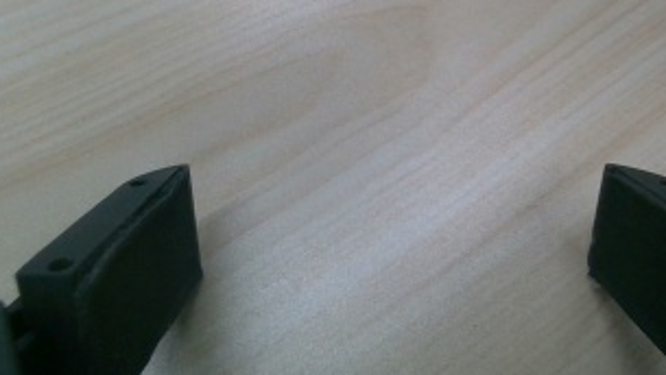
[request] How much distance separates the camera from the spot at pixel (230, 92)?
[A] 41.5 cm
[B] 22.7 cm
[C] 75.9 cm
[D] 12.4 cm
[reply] D
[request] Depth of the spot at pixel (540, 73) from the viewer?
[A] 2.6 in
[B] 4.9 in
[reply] B
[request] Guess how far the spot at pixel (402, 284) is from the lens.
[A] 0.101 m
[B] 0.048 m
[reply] A
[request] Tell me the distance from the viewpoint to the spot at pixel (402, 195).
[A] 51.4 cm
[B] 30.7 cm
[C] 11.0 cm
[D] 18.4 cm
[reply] C
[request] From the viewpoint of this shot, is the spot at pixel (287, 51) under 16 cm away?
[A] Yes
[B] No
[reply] A
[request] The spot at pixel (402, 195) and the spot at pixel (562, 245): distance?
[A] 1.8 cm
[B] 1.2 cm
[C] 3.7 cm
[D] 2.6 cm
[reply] C
